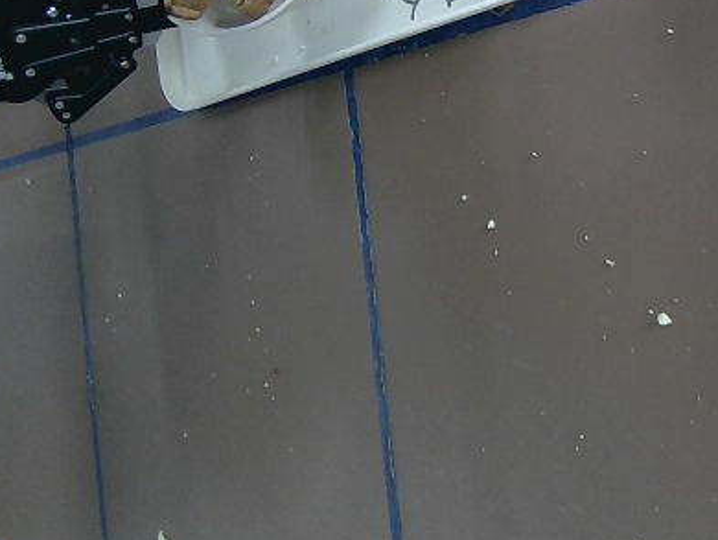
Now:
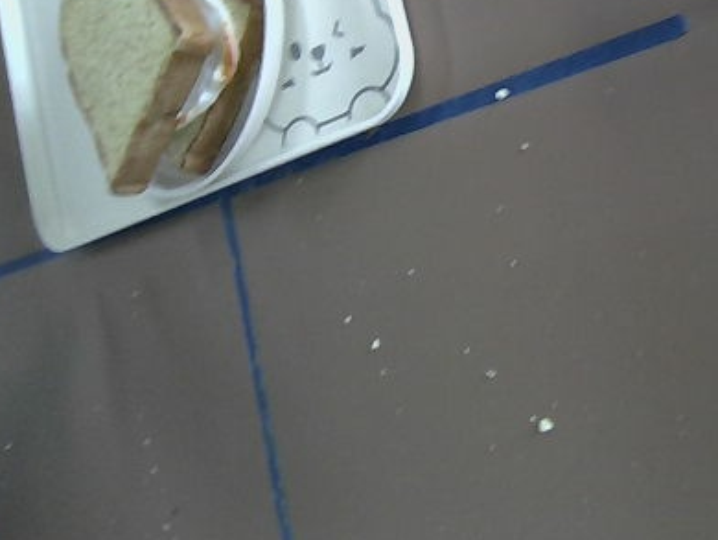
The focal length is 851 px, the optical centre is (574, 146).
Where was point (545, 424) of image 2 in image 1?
[664, 318]
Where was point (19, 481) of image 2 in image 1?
[127, 331]
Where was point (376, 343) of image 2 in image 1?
[491, 223]
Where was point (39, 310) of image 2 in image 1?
[156, 169]
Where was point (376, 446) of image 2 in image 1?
[483, 326]
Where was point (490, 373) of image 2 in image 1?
[610, 261]
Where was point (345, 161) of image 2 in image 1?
[475, 37]
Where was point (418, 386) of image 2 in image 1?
[532, 270]
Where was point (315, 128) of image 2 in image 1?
[447, 1]
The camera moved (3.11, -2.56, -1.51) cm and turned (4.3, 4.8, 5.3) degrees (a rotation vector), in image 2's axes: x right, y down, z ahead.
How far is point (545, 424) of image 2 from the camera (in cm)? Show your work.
Same point in image 1: (664, 318)
Lens distortion: small
Without the rotation = (664, 318) rotated by (-4.3, -4.8, -5.3) degrees = (612, 378)
Disparity in x = 612 - 545 = 67 px
Pixels from centre = 612 - 574 = 38 px
Depth = (focal length * move right - pixels from centre * move ahead) / disparity = (851 * 3.11 - 38 * (-1.51)) / 67 = (2646.61 - (-57.38)) / 67 = 2703.99 / 67 = 40.4 cm
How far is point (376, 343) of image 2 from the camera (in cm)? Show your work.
Same point in image 1: (491, 223)
Lens distortion: small
Without the rotation = (491, 223) rotated by (-4.3, -4.8, -5.3) degrees = (428, 300)
Disparity in x = 428 - 376 = 52 px
Pixels from centre = 428 - 574 = -146 px
Depth = (focal length * move right - pixels from centre * move ahead) / disparity = (851 * 3.11 - (-146) * (-1.51)) / 52 = (2646.61 - 220.46) / 52 = 2426.15 / 52 = 46.7 cm
